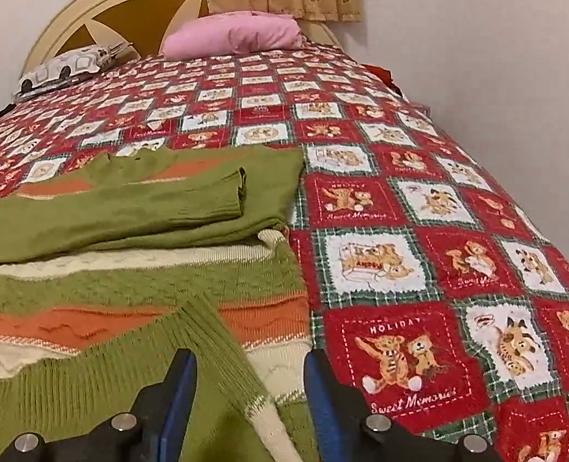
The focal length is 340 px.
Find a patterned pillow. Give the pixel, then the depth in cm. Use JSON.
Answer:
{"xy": [65, 68], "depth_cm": 119.6}

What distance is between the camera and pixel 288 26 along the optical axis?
1.15 m

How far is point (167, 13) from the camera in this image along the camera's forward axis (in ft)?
4.61

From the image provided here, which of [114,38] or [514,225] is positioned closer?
[514,225]

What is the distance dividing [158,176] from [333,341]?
0.979 feet

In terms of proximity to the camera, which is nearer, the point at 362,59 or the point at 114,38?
the point at 114,38

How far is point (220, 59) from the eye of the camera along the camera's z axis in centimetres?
109.0

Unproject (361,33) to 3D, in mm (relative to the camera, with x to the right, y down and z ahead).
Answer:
(453, -1114, 1611)

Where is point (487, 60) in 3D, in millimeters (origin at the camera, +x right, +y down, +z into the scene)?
(990, -844, 1244)

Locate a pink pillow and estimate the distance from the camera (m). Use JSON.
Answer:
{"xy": [234, 33], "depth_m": 1.114}

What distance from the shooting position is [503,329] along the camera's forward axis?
19.6 cm

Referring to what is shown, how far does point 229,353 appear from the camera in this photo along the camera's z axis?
0.17 meters

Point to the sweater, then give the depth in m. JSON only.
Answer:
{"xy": [114, 289], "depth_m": 0.222}

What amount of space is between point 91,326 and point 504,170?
5.479ft

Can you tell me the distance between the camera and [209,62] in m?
1.07

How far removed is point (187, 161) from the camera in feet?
1.34

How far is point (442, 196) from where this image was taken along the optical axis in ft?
1.14

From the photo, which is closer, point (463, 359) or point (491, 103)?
point (463, 359)

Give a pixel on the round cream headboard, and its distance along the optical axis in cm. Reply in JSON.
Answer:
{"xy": [114, 0], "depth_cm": 130.2}

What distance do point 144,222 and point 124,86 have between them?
0.87 m

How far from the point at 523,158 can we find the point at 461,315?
4.557ft
